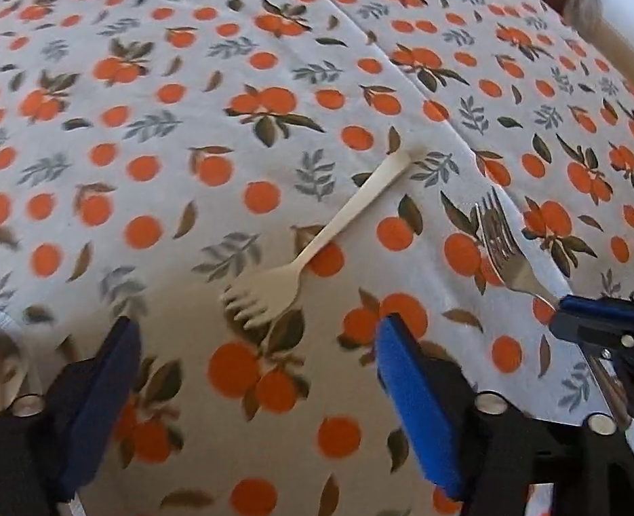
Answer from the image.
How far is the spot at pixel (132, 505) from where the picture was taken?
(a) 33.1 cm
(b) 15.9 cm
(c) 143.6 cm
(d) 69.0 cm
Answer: b
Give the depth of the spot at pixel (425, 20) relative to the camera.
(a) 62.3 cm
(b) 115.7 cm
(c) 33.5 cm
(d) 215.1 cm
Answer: c
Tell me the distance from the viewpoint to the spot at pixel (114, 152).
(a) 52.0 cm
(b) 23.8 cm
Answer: b
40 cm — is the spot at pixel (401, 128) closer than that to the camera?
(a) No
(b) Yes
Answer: b
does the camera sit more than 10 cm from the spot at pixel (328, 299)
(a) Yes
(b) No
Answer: a
